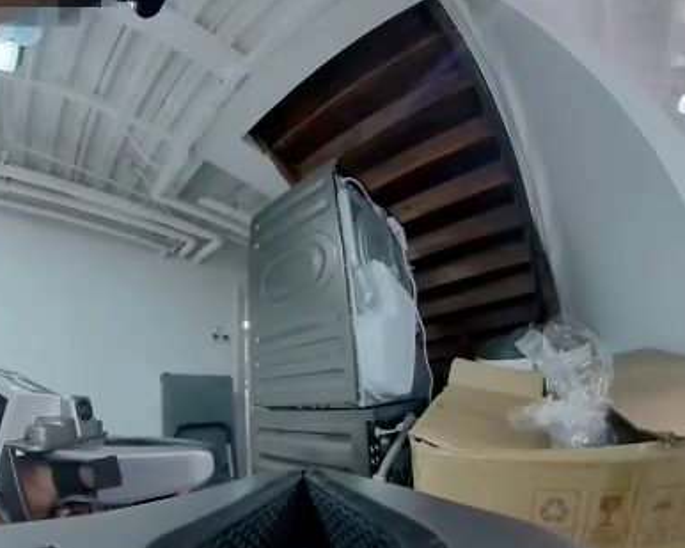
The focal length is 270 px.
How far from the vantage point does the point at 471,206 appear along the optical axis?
1679 mm

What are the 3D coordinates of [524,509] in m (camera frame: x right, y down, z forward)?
(0.211, 0.240, 0.192)

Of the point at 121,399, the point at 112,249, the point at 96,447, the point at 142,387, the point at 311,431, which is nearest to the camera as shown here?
the point at 96,447

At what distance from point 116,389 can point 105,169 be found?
1.72m

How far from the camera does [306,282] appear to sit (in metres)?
0.88

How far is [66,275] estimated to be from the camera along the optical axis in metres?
1.47

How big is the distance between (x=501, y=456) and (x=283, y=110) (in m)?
1.94

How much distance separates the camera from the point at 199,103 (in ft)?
4.68

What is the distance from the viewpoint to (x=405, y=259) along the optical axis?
1194 millimetres

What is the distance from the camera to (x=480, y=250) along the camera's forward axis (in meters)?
1.89

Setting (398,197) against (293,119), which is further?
(398,197)

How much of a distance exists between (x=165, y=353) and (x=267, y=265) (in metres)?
1.58

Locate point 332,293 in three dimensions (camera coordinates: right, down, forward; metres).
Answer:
(-0.029, 0.057, 0.802)

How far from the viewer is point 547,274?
1.84 meters

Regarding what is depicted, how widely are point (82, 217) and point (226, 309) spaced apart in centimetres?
154.6

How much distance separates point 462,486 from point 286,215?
1.00 metres

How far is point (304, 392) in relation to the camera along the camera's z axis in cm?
75.1

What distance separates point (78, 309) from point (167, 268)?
0.85 metres

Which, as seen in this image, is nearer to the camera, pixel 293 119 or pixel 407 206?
pixel 293 119

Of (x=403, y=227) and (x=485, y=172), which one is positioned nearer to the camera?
(x=485, y=172)

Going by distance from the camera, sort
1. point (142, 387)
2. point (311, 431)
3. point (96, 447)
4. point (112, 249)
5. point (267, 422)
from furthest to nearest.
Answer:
point (112, 249), point (142, 387), point (267, 422), point (311, 431), point (96, 447)

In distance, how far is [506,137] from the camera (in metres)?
1.34

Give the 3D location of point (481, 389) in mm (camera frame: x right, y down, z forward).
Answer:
(405, 309, 675)
